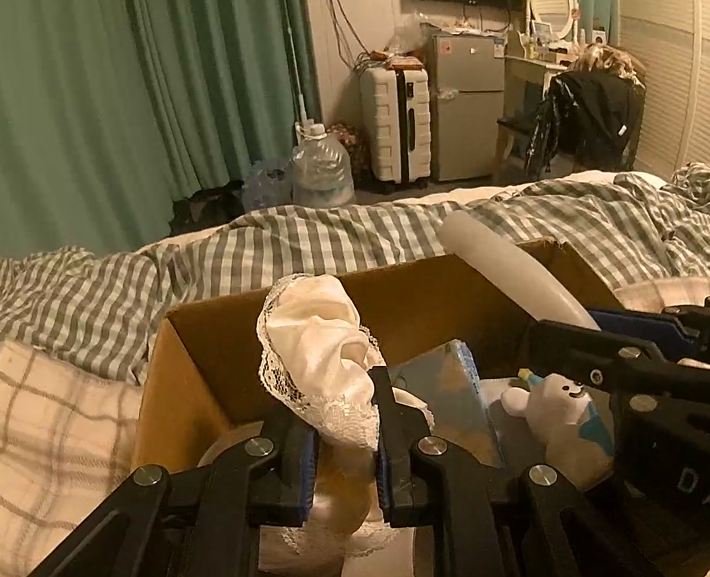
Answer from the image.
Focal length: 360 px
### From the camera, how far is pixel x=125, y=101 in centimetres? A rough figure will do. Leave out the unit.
128

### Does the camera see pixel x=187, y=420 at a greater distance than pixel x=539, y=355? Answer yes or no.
yes

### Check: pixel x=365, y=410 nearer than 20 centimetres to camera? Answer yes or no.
yes

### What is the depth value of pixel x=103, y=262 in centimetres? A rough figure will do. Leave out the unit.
35

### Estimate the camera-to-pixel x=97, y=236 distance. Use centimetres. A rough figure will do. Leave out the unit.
103

